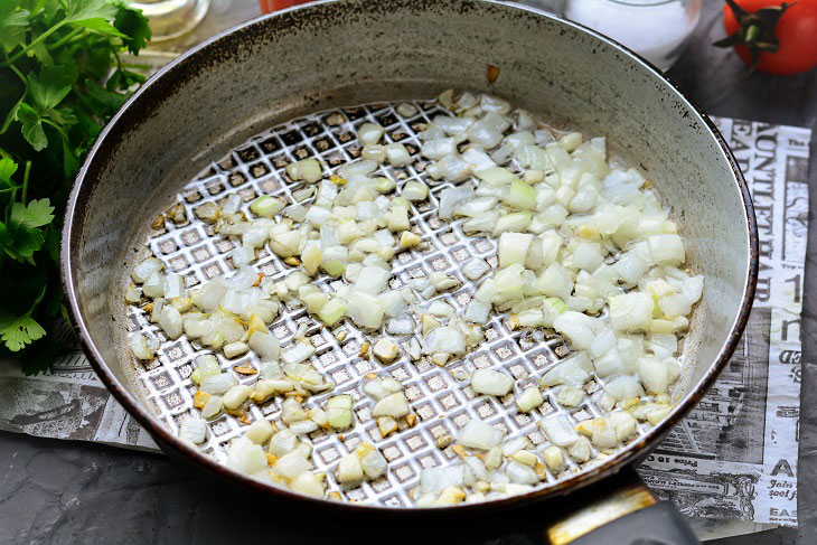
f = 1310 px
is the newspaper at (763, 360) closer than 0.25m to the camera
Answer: no
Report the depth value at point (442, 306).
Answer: 0.499m
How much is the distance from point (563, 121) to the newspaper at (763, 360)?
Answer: 0.131m
